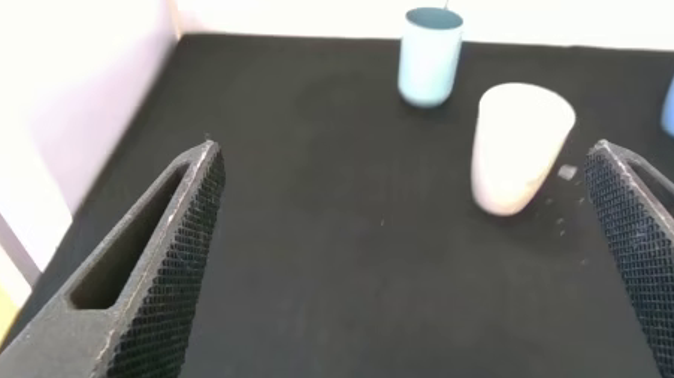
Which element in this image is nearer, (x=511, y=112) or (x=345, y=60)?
(x=511, y=112)

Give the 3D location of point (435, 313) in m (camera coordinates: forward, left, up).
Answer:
(0.385, -0.080, -0.099)

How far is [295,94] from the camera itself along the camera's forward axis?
0.624m

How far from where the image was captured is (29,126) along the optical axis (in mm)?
400

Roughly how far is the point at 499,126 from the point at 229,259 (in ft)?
0.891

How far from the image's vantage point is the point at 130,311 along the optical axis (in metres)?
0.079

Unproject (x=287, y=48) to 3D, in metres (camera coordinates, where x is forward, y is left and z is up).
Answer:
(0.730, 0.073, 0.212)

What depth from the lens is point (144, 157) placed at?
1.755ft

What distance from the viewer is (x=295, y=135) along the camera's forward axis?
0.559 m

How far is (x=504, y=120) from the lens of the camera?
1.435ft

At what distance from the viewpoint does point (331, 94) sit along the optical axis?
2.045 feet

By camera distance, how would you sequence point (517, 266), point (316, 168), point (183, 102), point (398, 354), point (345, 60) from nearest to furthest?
point (398, 354) < point (517, 266) < point (316, 168) < point (183, 102) < point (345, 60)

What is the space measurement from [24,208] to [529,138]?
463 millimetres

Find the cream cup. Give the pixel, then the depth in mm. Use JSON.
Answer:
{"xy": [519, 145], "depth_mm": 386}

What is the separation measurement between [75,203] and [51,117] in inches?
3.43

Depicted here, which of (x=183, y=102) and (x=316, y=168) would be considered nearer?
(x=316, y=168)

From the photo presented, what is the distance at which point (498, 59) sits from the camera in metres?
0.687

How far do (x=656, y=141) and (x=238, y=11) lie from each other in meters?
0.585
